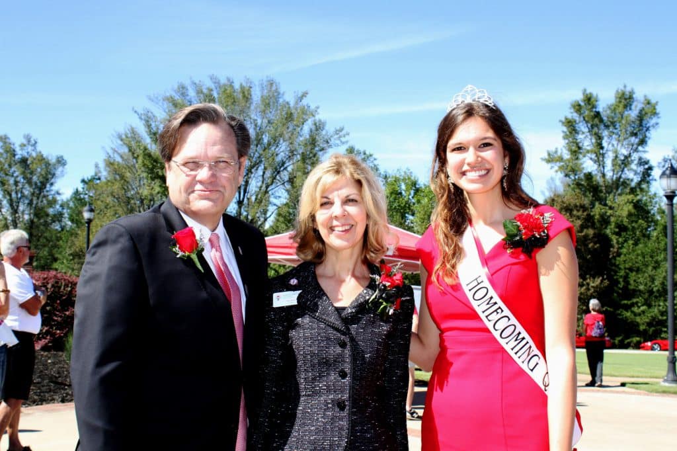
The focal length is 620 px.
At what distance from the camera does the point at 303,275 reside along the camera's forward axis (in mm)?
2967

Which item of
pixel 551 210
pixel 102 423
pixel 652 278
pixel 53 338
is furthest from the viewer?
pixel 652 278

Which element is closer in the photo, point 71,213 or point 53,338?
point 53,338

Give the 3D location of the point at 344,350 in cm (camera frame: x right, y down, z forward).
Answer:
(2, 54, 269)

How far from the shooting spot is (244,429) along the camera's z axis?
2625 millimetres

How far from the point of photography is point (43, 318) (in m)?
15.7

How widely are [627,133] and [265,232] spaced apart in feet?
86.4

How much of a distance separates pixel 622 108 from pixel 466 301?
44167 mm

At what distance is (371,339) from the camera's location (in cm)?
275

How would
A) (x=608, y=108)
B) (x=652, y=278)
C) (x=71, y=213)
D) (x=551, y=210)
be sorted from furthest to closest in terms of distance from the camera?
(x=71, y=213)
(x=608, y=108)
(x=652, y=278)
(x=551, y=210)

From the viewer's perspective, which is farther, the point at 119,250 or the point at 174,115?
the point at 174,115

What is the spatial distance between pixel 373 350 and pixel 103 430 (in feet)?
3.76

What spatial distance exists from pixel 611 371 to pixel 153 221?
1677cm

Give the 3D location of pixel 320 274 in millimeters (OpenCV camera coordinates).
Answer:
(-89, 241, 3037)

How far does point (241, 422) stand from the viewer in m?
2.62

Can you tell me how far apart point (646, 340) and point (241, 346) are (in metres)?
37.6

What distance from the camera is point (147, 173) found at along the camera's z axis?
99.2 feet

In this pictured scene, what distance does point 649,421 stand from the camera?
8633 millimetres

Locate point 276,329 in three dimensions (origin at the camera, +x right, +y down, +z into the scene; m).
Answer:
(-0.28, 0.47, 2.78)

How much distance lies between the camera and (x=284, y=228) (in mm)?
29062

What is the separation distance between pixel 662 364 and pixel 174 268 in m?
22.0

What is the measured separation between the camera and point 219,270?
2.59m

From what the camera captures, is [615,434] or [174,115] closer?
[174,115]
